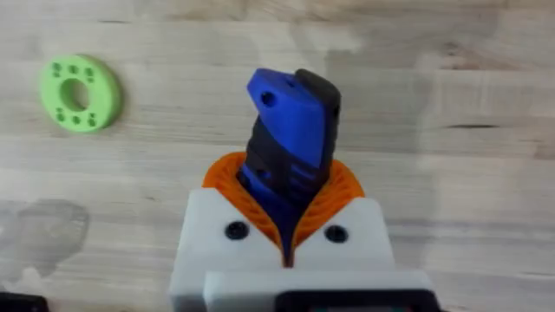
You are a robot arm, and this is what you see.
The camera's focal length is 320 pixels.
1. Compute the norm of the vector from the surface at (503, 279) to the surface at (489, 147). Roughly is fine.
about 6 in
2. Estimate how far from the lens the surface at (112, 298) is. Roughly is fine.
about 18 in
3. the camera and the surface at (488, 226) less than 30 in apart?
yes
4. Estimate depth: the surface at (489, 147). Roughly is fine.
about 14 in
